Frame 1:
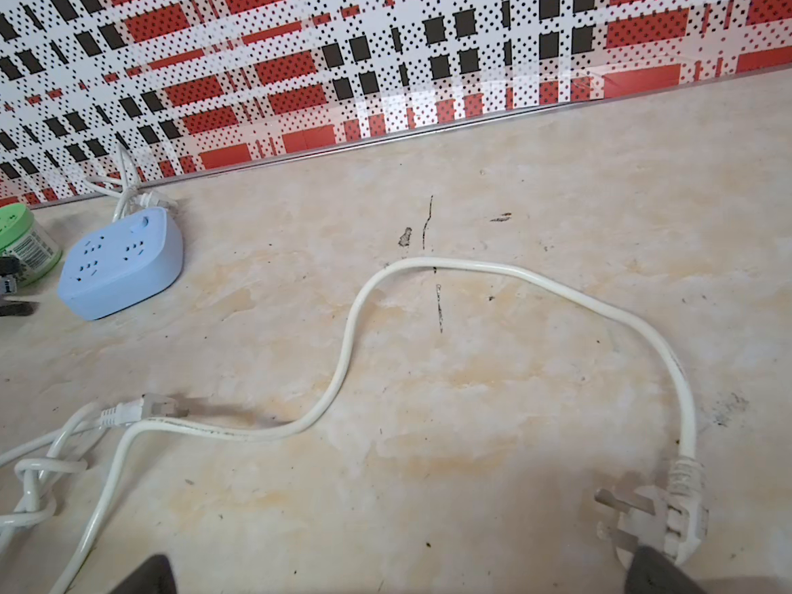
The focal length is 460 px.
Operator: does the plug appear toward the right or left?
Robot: right
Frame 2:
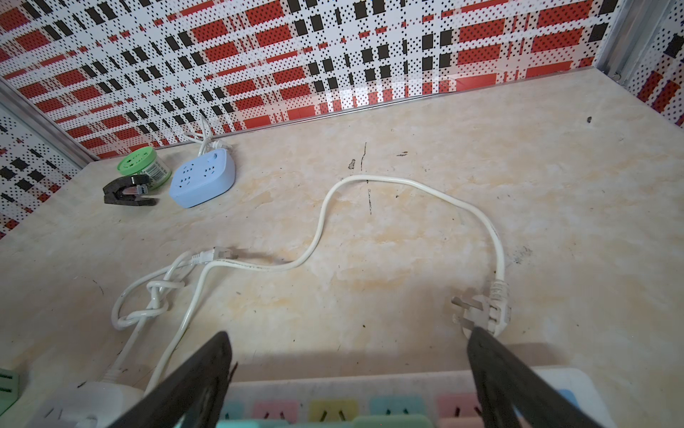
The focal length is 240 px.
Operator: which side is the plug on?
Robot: right
